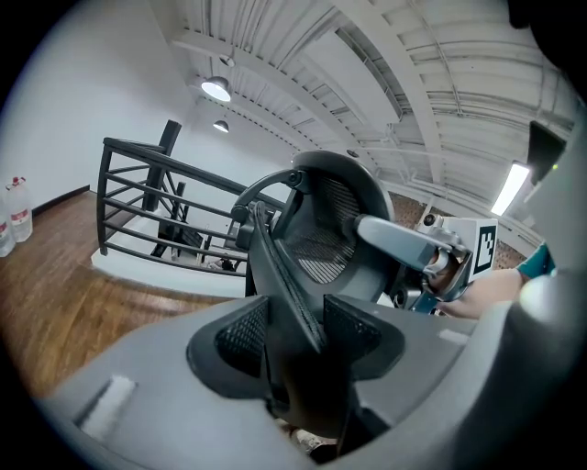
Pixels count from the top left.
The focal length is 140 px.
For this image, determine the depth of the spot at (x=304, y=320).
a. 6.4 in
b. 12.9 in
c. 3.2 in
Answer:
c. 3.2 in
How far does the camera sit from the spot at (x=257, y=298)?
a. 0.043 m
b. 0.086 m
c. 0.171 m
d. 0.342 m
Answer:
b. 0.086 m
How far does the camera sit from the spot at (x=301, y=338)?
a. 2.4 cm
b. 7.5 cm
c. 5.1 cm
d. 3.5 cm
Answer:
b. 7.5 cm
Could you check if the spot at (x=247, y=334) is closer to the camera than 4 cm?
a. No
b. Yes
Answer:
a. No
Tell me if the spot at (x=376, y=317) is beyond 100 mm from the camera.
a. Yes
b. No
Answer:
b. No
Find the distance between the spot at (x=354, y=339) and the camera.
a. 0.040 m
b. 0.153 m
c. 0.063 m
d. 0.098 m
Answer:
c. 0.063 m
